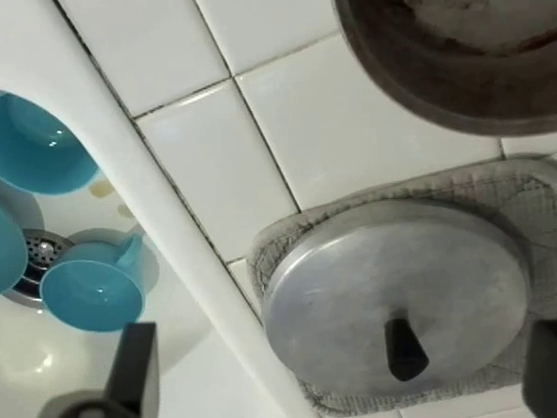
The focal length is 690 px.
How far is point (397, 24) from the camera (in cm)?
31.0
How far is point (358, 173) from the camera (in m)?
0.370
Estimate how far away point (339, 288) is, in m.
0.384
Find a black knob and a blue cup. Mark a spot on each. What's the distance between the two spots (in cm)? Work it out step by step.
Black knob: pixel (407, 355), depth: about 37.6 cm
Blue cup: pixel (27, 146), depth: about 54.8 cm
Offset in the image plane: about 29.2 cm
Depth offset = 54.8 - 37.6 = 17.2 cm
Straight-line distance = sqrt(offset in the image plane^2 + depth offset^2) = sqrt(29.2^2 + 17.2^2) = 33.9 cm
